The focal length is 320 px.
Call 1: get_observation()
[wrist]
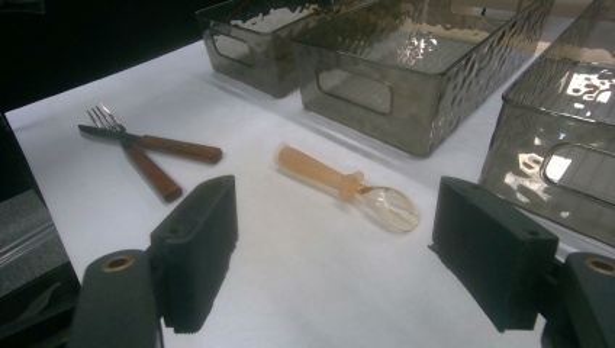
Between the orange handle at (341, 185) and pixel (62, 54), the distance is 30.2in.
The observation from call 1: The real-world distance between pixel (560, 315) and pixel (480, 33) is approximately 17.6in.
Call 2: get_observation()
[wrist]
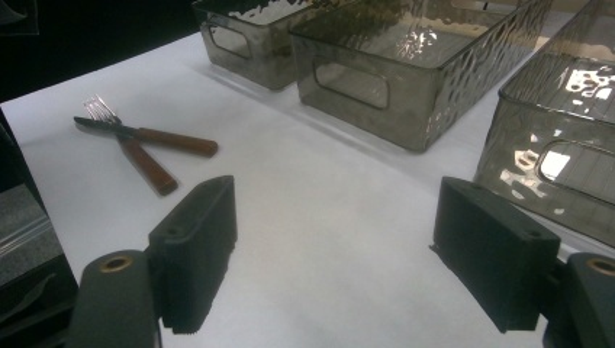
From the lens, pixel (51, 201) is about 10.8in away.
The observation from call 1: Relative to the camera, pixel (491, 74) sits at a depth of 11.5in.
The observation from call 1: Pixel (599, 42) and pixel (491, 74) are 6.0in apart.
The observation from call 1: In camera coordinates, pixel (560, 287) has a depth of 2.5in.
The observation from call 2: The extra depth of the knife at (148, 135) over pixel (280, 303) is 5.0in.
